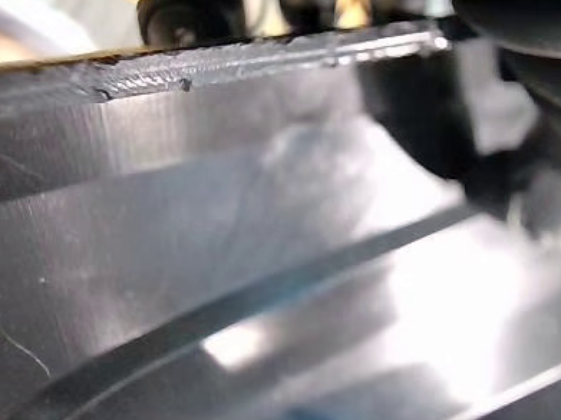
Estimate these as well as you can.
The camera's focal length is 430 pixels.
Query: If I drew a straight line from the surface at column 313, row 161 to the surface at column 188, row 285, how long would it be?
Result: Approx. 37 mm
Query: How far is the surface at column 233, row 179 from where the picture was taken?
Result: Approx. 88 mm
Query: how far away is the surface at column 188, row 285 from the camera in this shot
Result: Approx. 93 mm
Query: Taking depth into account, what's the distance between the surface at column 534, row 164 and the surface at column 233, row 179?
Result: Approx. 60 mm
